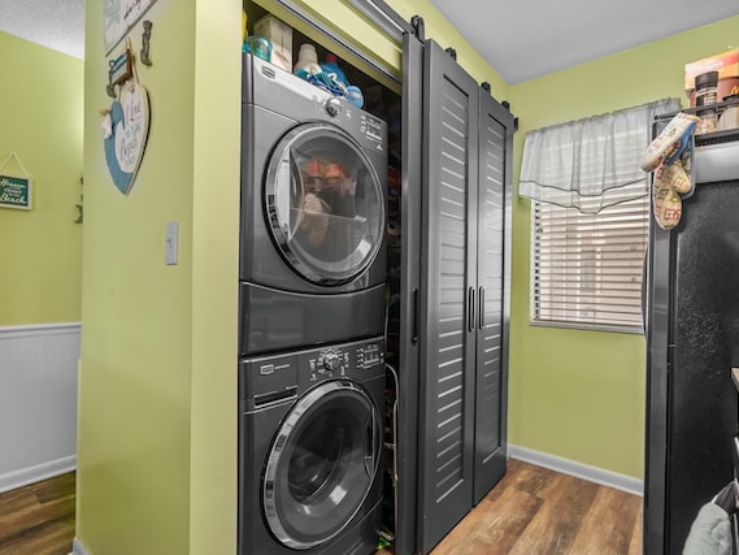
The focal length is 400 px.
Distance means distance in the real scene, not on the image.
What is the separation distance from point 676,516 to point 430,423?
2.90ft

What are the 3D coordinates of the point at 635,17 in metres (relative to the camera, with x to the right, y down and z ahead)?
(1.36, -1.33, 2.01)

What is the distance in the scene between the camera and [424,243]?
1.74m

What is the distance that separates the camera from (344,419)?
157cm

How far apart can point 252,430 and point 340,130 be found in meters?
1.07

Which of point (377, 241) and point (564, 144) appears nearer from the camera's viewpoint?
point (377, 241)

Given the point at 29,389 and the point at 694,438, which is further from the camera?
the point at 29,389

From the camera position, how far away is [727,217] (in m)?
1.19

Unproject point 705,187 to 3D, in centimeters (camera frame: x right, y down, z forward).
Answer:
(104, -28, 121)

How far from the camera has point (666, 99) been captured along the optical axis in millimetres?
2148

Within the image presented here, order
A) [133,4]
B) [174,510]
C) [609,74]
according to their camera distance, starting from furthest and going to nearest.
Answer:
[609,74] → [133,4] → [174,510]

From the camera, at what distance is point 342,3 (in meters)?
1.48

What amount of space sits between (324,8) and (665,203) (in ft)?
4.29

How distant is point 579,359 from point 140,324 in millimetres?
2411

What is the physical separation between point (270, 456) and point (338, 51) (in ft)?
4.93

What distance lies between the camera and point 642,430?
2257 mm

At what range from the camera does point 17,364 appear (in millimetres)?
2370

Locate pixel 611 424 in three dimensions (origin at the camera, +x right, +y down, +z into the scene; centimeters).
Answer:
(146, 89, 238)

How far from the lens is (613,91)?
2349 mm

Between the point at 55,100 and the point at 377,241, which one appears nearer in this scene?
the point at 377,241

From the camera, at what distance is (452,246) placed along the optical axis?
6.30 ft

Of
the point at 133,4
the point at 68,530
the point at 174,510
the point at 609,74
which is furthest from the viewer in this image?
the point at 609,74

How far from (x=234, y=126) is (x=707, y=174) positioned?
143 cm
